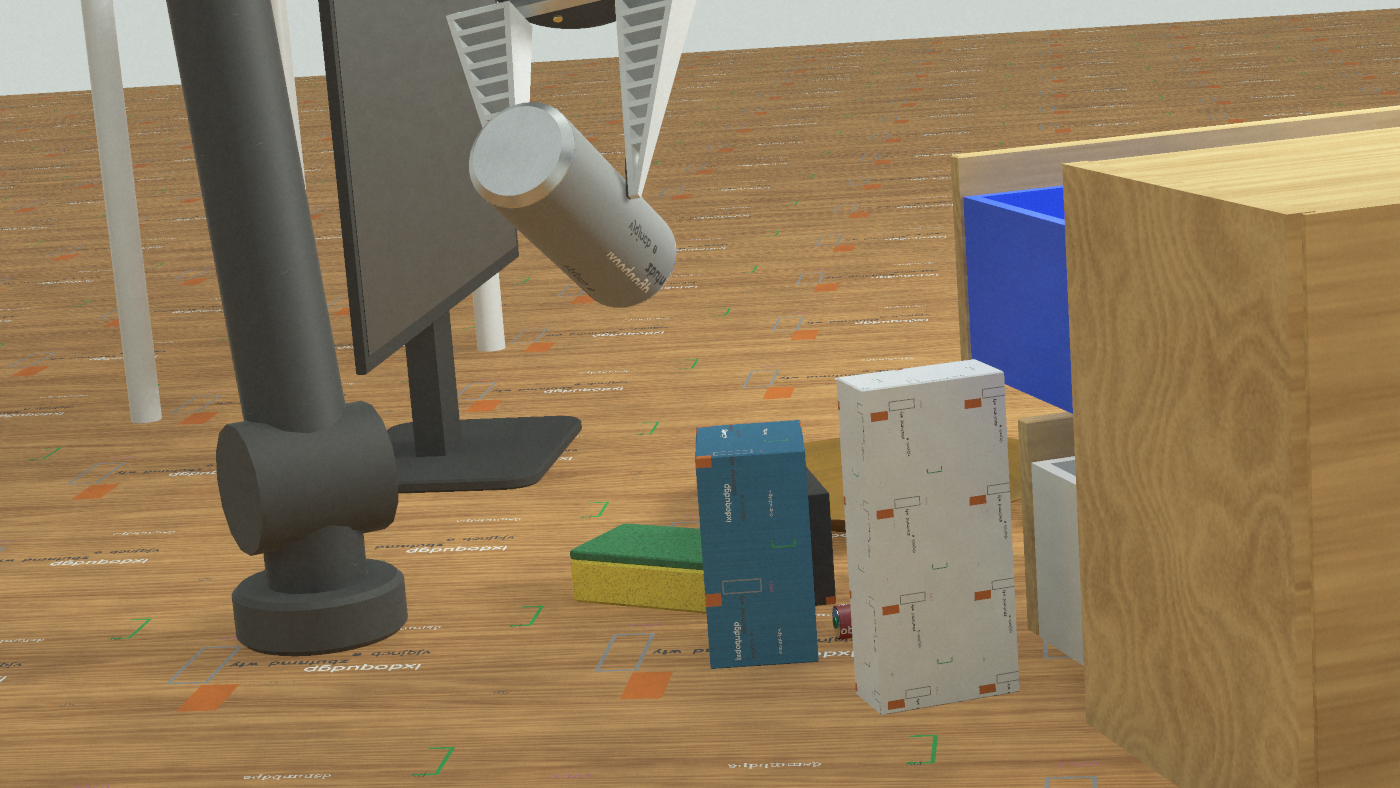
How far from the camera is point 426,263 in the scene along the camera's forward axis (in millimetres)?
2032

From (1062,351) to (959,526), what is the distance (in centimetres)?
11.2

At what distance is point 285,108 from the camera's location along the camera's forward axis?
1.647m

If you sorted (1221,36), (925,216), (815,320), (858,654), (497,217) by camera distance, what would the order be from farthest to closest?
(1221,36)
(925,216)
(815,320)
(497,217)
(858,654)

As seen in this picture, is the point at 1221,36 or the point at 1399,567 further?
the point at 1221,36

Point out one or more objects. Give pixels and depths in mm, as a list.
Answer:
- box (756,544): 1527 mm
- monitor (421,235): 2020 mm

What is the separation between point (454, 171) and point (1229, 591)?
1.053 m

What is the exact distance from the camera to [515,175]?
118.1cm

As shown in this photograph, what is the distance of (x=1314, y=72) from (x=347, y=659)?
341.9 cm

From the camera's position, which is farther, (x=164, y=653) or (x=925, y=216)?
(x=925, y=216)

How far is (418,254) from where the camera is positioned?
200.9cm

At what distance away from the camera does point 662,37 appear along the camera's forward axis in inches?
49.11

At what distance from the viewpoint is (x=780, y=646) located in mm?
1540

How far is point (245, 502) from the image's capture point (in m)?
1.628

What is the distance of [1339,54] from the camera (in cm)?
497.1

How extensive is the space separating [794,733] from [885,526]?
12.4 centimetres

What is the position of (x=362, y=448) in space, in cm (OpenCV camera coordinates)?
(-21.3, 3.4, 163.4)

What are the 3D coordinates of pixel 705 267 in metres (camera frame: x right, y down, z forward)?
(0.006, -0.147, 3.014)
